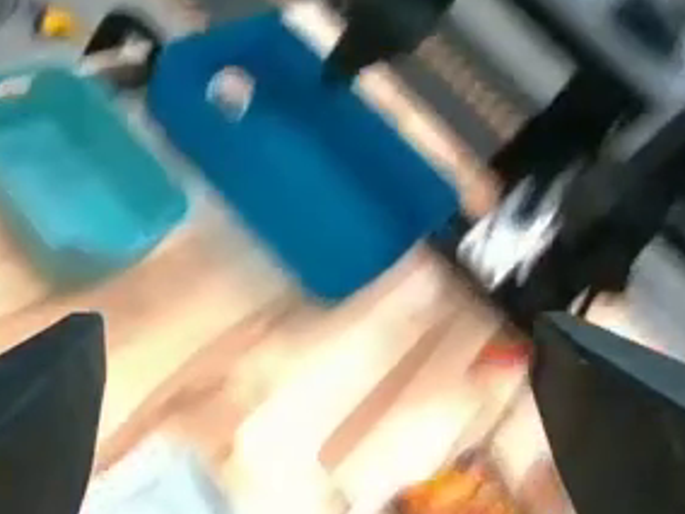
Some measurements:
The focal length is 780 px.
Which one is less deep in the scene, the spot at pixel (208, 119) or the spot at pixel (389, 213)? Of the two, the spot at pixel (208, 119) and the spot at pixel (389, 213), the one nearest the camera is the spot at pixel (208, 119).
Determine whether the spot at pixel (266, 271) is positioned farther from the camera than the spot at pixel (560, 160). no
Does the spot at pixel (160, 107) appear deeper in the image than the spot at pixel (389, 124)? no
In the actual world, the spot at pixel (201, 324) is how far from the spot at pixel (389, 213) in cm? The distance separating the spot at pixel (201, 324) and the spot at pixel (389, 213) is roughly 26.5 cm.
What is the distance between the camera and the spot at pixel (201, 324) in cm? The spot at pixel (201, 324) has a depth from the camera of 54.9 cm.
